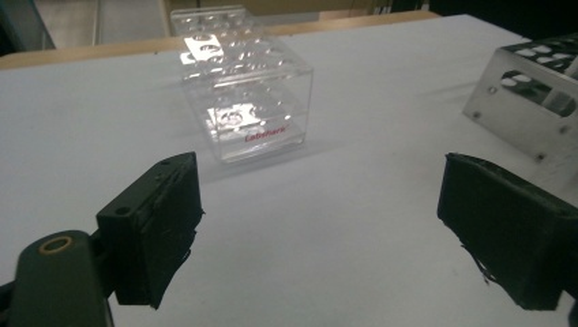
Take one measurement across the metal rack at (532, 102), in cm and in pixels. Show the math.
Physical size ≈ 10.5 cm
Edges: (520, 42), (520, 150)
Apparent size = 150 - 42 = 108 px
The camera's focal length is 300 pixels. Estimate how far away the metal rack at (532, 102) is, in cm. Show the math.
Depth = focal length × physical size / apparent size = 300 × 10.5 / 108 = 29.2 cm
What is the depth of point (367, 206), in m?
0.224
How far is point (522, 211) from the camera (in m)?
0.070
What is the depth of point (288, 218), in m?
0.212
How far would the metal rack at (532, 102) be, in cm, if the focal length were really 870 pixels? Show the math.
Depth = focal length × physical size / apparent size = 870 × 10.5 / 108 = 84.6 cm
